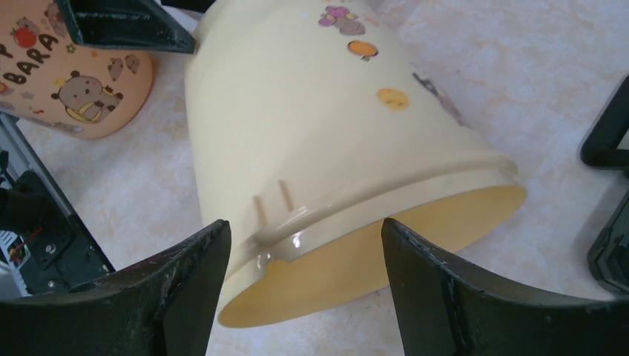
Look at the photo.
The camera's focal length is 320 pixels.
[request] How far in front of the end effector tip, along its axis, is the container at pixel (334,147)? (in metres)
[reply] around 0.029 metres
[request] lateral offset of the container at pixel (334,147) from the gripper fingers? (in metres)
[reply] right: 0.014 metres
